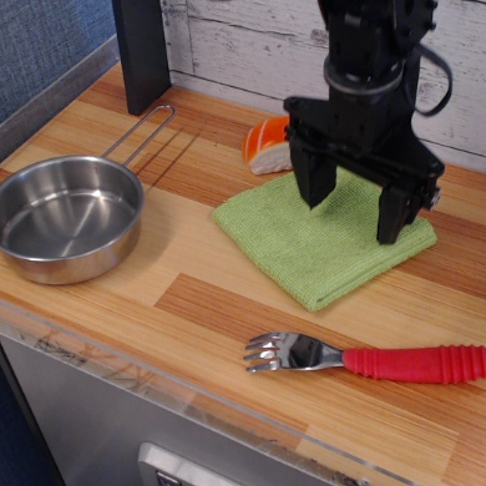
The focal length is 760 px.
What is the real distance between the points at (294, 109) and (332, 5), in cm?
8.4
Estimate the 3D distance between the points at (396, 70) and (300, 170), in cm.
9.7
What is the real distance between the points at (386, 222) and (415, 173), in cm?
3.5
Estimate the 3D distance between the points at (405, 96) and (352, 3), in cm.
6.9
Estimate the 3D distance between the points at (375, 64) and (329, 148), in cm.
8.1
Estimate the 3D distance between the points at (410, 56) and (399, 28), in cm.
4.5
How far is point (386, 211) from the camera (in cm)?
42.5
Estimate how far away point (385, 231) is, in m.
0.439
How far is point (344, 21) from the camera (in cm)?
36.0
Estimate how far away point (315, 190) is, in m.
0.469
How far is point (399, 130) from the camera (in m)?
0.419
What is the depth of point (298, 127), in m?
0.451
